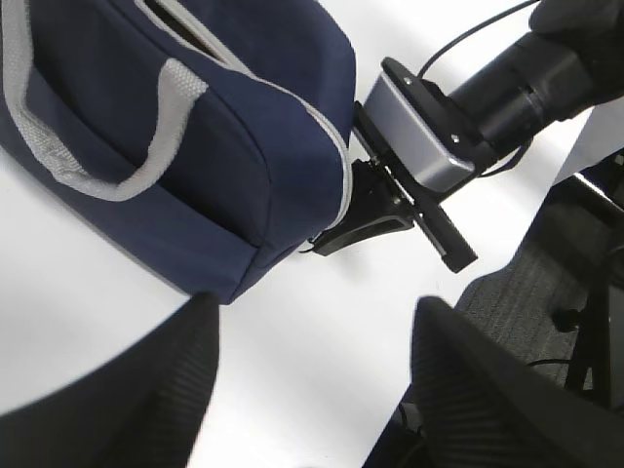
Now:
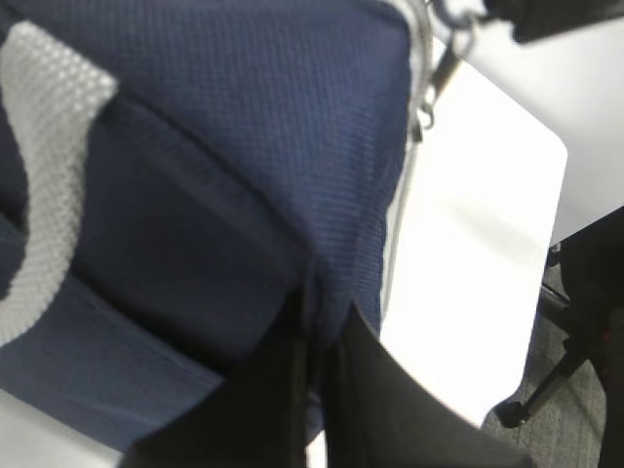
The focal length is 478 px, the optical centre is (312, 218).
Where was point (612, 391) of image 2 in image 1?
[597, 282]
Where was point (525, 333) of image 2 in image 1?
[524, 229]
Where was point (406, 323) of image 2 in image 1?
hidden
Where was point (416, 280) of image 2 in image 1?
hidden
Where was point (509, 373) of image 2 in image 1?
[500, 258]
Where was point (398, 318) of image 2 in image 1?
hidden
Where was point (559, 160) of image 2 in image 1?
hidden
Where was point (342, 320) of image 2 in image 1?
on the gripper
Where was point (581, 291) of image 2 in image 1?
out of view
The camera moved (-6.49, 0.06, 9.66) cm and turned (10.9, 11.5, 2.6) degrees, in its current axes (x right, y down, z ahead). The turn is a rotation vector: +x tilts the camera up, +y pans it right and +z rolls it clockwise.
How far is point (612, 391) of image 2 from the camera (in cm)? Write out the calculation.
Same point in image 1: (597, 282)
Lens distortion: small
Corrected for the turn = (597, 282) rotated by (-10.9, -11.5, -2.6) degrees = (492, 357)
Parallax in x = 492 − 612 = -120 px
Pixels from centre = 492 − 312 = 180 px
Depth = (focal length × move right − pixels from centre × move ahead) / parallax = (478 × (-6.49) − 180 × 9.66) / (-120) = (-3102.22 − 1738.8) / (-120) = -4841.02 / (-120) = 40.3 cm
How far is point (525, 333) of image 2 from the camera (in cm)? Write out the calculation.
Same point in image 1: (524, 229)
Lens distortion: small
Corrected for the turn = (524, 229) rotated by (-10.9, -11.5, -2.6) degrees = (422, 311)
Parallax in x = 422 − 525 = -103 px
Pixels from centre = 422 − 312 = 110 px
Depth = (focal length × move right − pixels from centre × move ahead) / parallax = (478 × (-6.49) − 110 × 9.66) / (-103) = (-3102.22 − 1062.6) / (-103) = -4164.82 / (-103) = 40.4 cm
